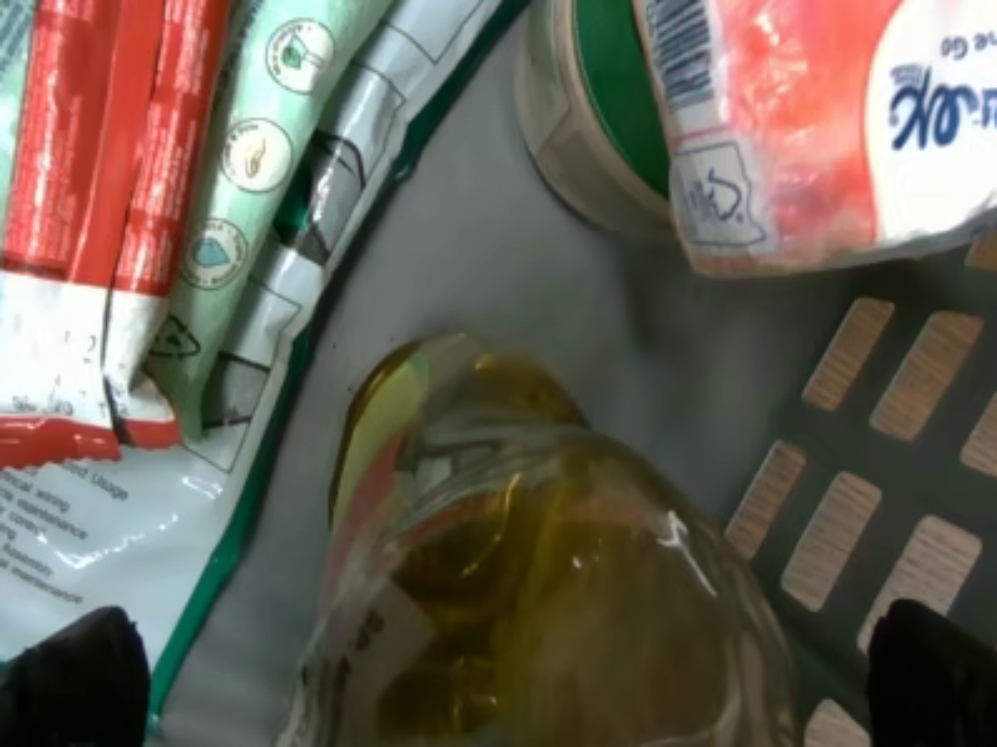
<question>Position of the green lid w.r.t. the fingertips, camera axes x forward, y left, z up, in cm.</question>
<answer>(2.6, -1.7, 7.5)</answer>
